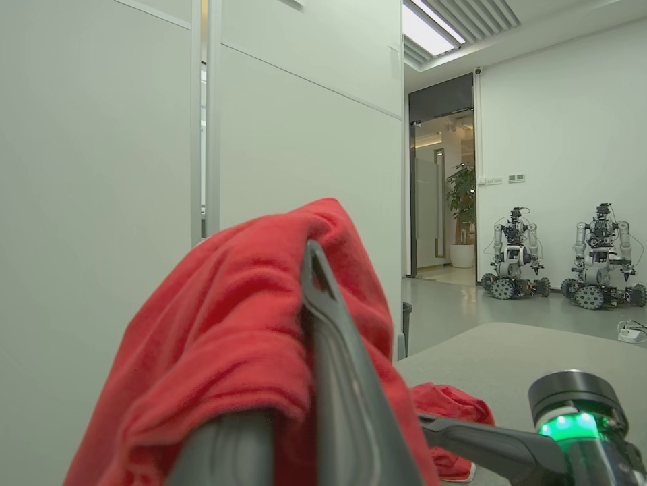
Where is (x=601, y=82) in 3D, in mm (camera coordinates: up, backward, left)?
(1539, -3307, -2667)

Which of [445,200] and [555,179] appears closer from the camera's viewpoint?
[555,179]

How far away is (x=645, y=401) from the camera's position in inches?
27.71

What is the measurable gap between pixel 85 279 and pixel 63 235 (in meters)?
0.101

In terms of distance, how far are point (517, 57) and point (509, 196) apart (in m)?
1.545

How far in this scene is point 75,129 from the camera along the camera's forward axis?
1.991ft

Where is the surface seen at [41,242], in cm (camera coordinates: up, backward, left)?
(-0.1, -57.2, 54.7)

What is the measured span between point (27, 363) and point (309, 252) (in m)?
0.771

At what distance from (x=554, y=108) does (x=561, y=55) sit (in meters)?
0.536

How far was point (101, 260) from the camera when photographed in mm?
656

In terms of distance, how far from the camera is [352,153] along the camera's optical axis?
130.9 centimetres

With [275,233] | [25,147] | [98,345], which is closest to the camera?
[275,233]

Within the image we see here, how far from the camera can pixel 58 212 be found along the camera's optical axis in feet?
1.942

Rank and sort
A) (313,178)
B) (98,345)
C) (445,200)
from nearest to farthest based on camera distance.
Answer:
(98,345)
(313,178)
(445,200)

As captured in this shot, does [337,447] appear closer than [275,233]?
Yes

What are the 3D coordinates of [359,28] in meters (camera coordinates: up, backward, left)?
(0.875, -1.332, -0.148)

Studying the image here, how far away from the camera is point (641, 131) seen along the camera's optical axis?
10.292 ft

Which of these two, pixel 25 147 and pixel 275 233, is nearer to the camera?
pixel 275 233

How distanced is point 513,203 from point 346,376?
441.7cm

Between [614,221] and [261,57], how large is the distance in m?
3.722

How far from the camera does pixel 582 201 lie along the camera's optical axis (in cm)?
348.4

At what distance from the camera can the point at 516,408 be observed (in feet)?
2.182

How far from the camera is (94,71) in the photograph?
2.053ft
